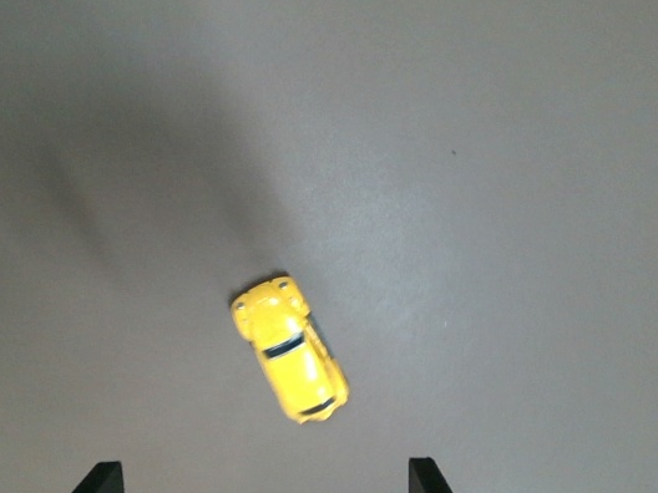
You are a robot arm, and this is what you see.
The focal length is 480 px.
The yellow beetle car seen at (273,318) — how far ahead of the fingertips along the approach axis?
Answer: Approx. 14 centimeters.
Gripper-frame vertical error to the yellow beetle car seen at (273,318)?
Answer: Just 3 centimeters up.
